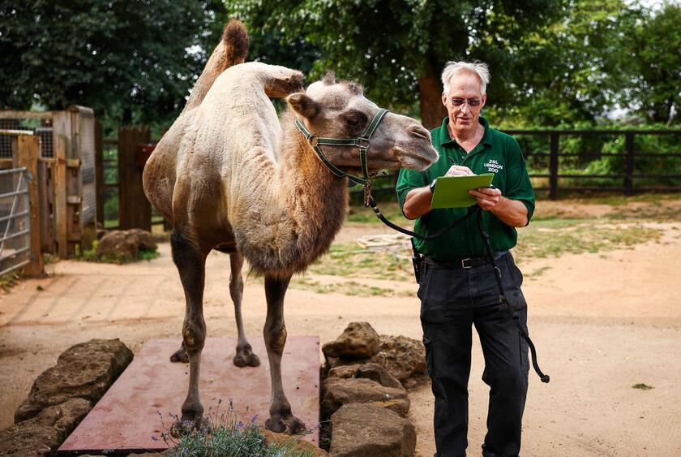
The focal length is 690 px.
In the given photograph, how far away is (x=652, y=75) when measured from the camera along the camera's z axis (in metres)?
27.3

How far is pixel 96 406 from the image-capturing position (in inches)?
179

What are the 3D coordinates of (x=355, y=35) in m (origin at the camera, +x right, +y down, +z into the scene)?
(0.34, -4.42, 15.70)

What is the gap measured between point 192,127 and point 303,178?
148 centimetres

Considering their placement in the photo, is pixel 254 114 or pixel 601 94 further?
pixel 601 94

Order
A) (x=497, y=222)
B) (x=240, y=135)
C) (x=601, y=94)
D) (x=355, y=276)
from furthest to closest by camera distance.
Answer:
(x=601, y=94) → (x=355, y=276) → (x=240, y=135) → (x=497, y=222)

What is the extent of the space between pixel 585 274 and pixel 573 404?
5136 mm

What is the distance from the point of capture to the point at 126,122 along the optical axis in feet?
74.6

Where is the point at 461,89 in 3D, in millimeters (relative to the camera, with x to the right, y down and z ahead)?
(601, -687, 3396)

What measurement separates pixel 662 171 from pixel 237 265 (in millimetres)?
17713

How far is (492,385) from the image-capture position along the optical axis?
11.4ft

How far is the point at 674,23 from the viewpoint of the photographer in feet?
88.9

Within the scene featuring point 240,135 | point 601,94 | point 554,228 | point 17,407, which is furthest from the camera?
point 601,94

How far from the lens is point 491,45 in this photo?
55.6 feet

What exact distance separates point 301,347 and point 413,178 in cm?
270

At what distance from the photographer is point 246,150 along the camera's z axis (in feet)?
13.4

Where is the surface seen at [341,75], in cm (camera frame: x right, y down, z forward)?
(3, -365, 1634)

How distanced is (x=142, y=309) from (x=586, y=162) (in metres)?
17.9

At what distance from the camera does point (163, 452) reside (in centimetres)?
368

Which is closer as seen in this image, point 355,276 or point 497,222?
point 497,222

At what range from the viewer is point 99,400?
4836 millimetres

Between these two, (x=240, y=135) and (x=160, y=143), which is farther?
(x=160, y=143)

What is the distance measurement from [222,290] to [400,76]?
28.6ft
